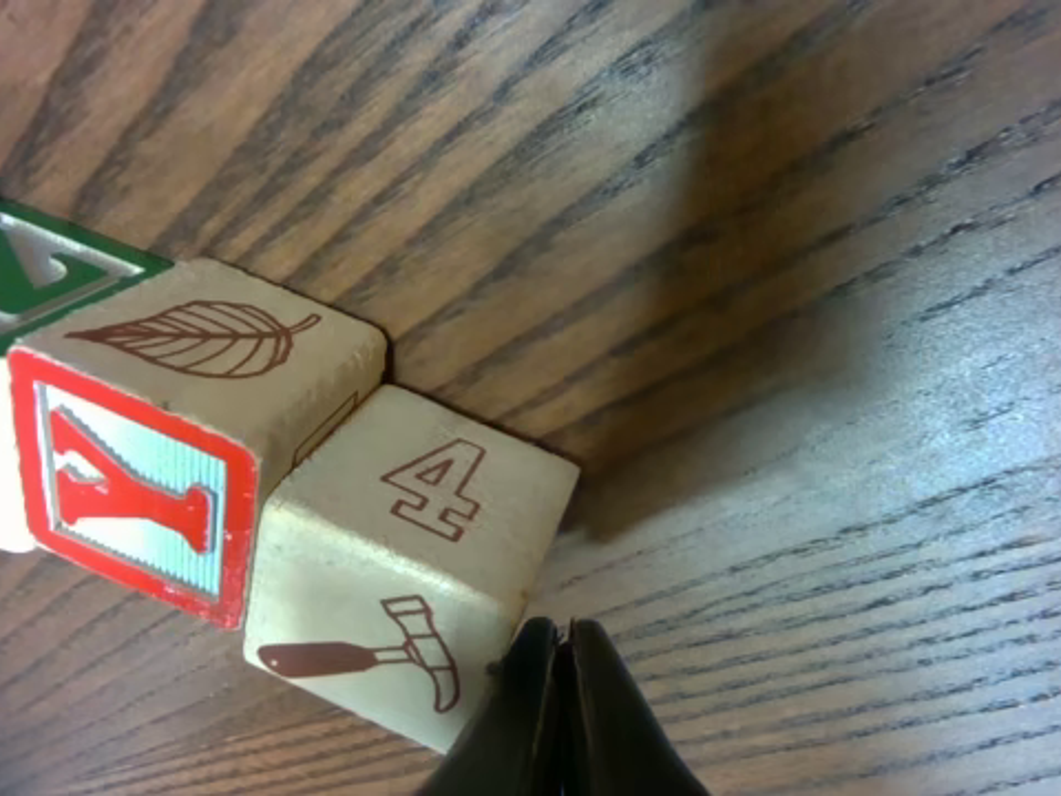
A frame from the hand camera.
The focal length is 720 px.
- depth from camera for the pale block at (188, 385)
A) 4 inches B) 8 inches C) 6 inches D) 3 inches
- D
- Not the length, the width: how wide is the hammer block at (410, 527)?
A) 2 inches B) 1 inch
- B
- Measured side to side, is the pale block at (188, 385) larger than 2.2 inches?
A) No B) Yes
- A
